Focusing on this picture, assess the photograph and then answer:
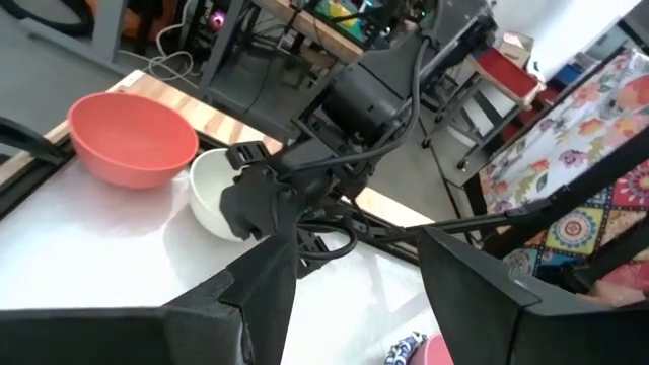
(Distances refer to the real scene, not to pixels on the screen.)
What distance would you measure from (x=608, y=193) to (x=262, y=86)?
2.540 metres

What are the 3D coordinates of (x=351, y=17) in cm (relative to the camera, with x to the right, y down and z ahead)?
(13.5, -95.2, 185.1)

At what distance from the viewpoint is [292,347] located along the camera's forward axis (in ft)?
1.377

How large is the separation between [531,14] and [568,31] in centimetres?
53.6

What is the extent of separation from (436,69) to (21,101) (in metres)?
1.776

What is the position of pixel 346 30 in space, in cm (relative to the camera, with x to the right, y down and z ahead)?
(10.3, -84.8, 179.1)

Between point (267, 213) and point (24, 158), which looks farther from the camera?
point (24, 158)

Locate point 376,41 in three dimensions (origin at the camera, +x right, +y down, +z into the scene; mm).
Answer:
(276, -814, 1840)

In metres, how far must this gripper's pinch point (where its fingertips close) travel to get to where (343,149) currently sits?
0.207

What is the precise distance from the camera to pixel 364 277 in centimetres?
58.6

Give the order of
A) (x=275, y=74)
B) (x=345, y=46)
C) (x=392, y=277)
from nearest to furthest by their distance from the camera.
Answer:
(x=392, y=277) → (x=345, y=46) → (x=275, y=74)

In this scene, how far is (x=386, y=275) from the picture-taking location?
2.053ft

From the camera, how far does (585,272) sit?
716mm

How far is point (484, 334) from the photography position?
6.9cm

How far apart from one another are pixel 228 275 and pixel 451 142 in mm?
4629

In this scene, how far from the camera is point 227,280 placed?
0.069 m

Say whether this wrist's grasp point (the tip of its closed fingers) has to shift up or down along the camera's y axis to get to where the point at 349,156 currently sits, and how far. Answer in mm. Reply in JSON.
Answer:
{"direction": "up", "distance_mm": 45}

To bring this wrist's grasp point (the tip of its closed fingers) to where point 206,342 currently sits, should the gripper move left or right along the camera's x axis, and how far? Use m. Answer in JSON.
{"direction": "left", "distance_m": 0.027}

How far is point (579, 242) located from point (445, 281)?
2743 millimetres

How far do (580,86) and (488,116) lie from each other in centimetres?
124.6

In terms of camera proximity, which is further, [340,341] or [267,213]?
[340,341]

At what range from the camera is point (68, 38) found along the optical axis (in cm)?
175.3

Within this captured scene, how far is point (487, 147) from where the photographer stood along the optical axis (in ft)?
13.923

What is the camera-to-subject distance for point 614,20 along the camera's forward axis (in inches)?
157.21

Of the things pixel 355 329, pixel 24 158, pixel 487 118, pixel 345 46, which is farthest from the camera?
pixel 487 118

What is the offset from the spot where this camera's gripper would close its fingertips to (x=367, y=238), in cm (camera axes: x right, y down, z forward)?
(6.8, 8.4, 53.2)
